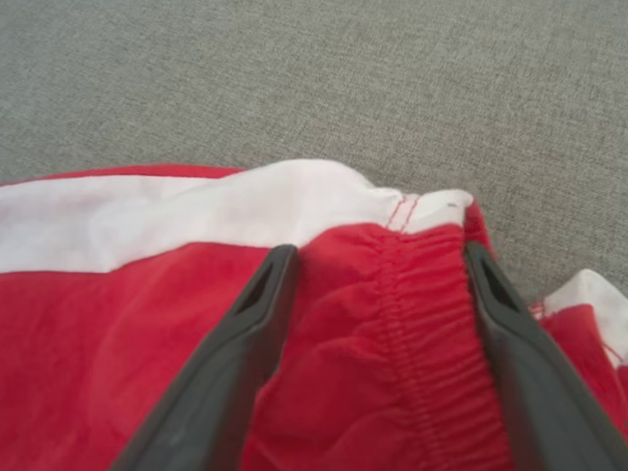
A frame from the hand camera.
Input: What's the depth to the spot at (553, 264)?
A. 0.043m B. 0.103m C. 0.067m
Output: B
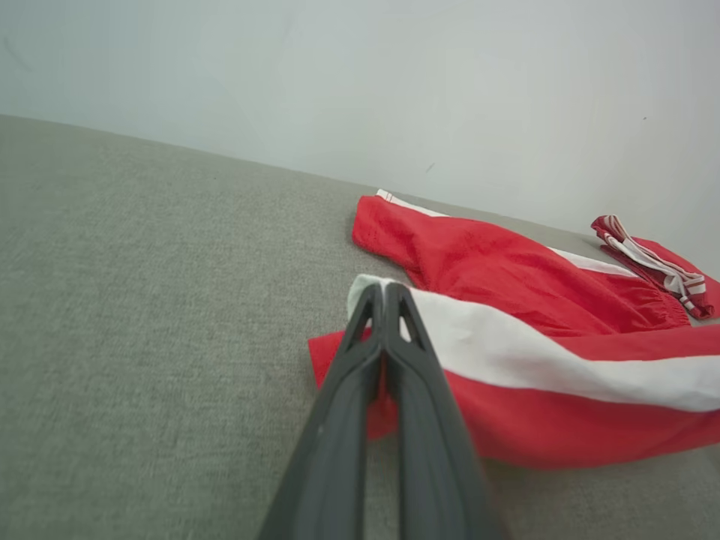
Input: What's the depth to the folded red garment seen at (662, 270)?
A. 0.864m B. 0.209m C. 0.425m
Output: C
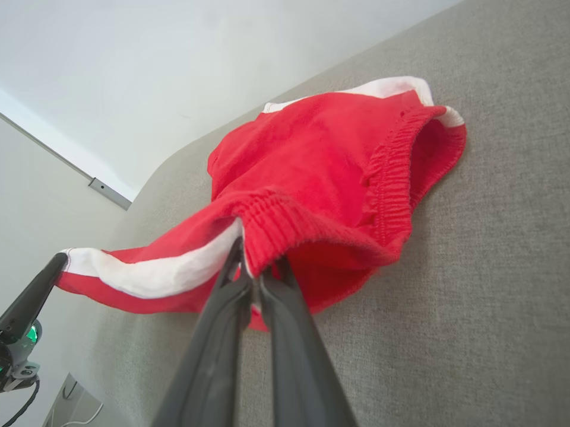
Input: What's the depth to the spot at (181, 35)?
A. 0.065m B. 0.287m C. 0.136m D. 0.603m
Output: D
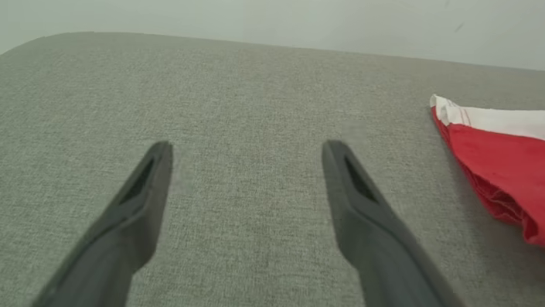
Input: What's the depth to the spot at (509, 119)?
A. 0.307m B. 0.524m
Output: A
